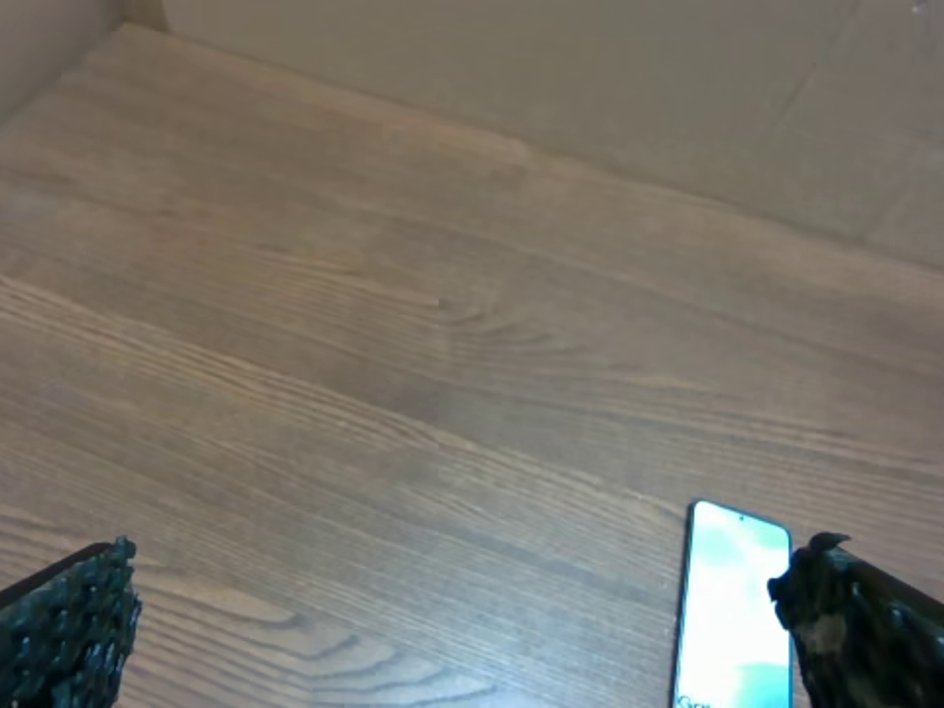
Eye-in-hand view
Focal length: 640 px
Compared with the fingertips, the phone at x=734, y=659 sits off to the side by 19.8 centimetres right.
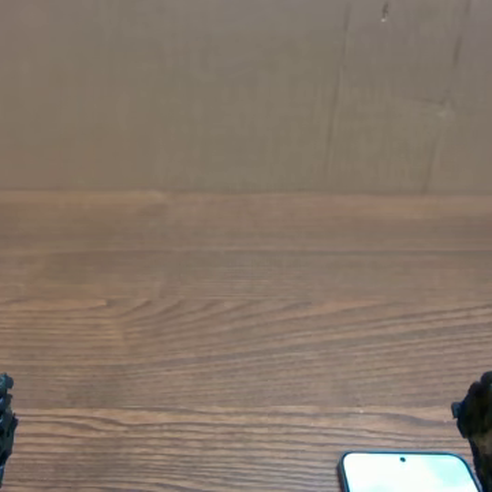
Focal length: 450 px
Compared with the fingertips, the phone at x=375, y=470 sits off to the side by 8.8 centimetres right.
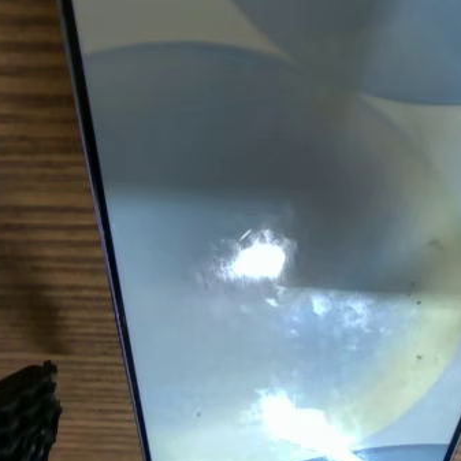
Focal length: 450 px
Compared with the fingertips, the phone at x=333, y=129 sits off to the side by 1.1 centimetres right.
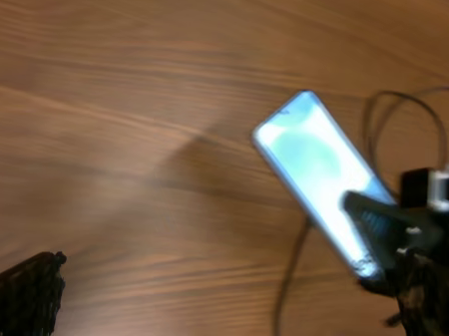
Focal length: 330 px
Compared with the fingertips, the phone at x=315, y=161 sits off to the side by 8.4 centimetres right.
